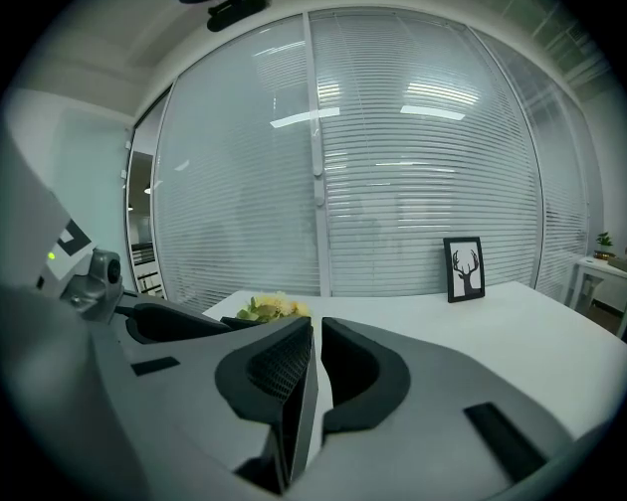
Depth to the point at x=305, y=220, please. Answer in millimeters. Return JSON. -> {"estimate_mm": 509}
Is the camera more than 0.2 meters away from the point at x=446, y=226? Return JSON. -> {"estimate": true}
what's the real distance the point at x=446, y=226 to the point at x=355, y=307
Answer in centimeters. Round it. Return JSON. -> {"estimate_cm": 41}
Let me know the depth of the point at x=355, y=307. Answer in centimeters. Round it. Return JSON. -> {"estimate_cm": 45}
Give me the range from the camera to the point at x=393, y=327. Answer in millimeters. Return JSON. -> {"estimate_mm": 335}
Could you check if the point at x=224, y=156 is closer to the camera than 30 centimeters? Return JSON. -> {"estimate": false}
